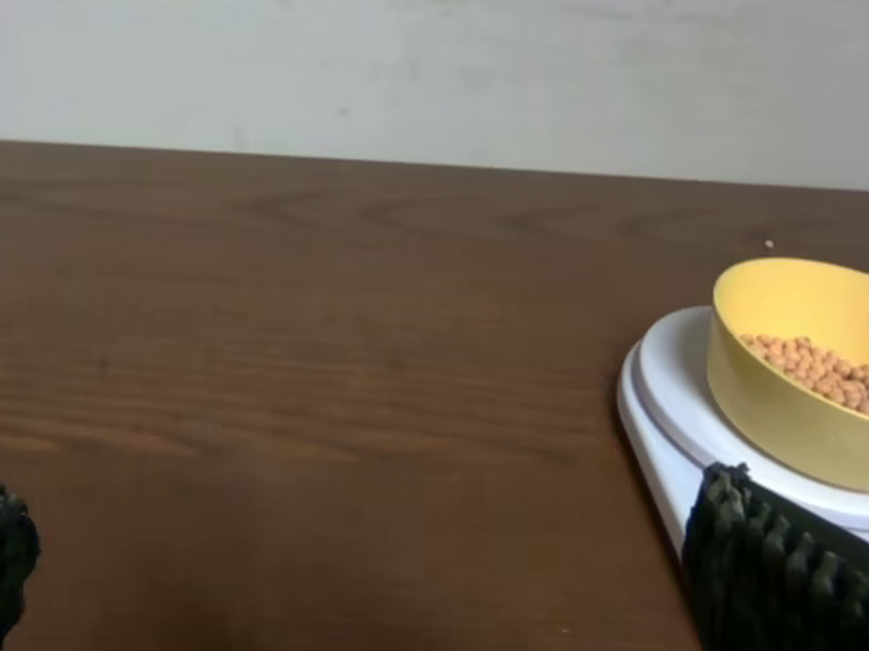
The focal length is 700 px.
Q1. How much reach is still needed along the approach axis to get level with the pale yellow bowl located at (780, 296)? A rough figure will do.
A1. 23cm

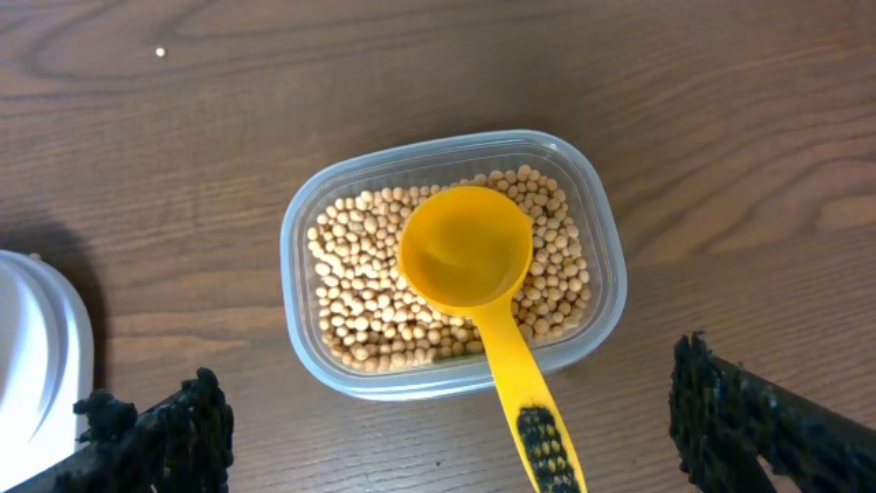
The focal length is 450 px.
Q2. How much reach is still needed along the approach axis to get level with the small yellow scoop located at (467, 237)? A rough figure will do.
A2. 14cm

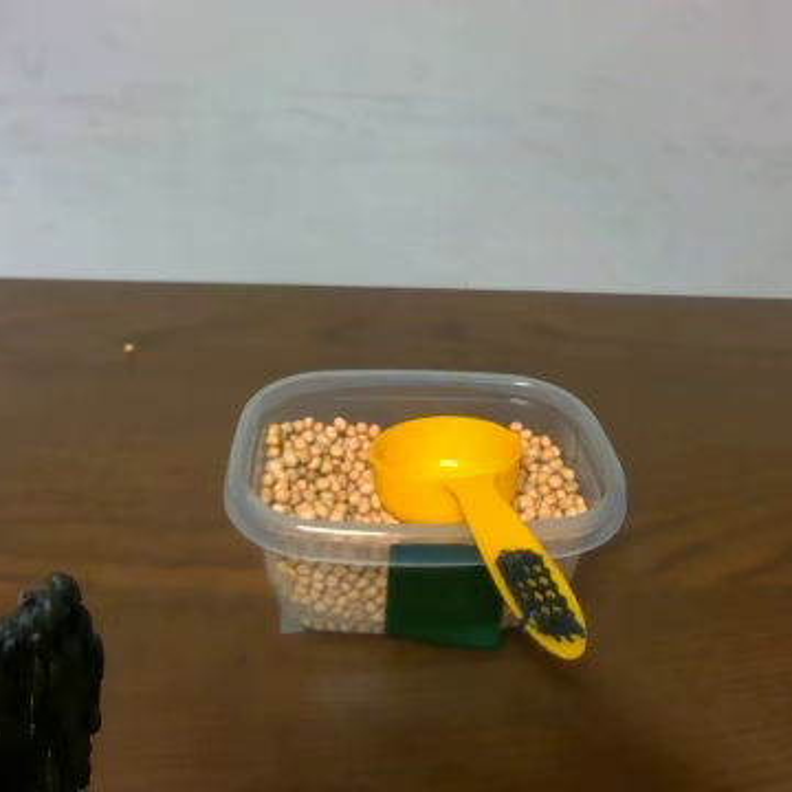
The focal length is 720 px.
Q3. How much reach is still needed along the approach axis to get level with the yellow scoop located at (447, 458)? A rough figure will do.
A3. 20cm

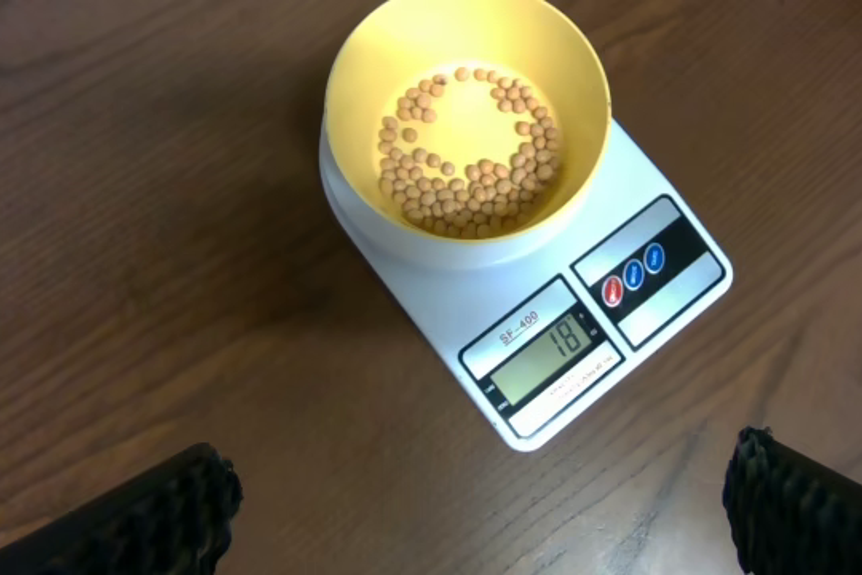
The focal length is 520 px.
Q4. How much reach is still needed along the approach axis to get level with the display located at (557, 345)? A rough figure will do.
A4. 15cm

